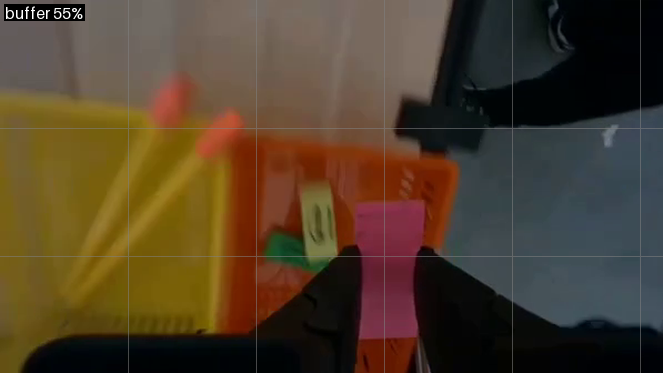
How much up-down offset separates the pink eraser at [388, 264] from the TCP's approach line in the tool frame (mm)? 2 up
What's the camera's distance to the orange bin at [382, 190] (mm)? 247
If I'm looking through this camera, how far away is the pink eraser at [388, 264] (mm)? 106
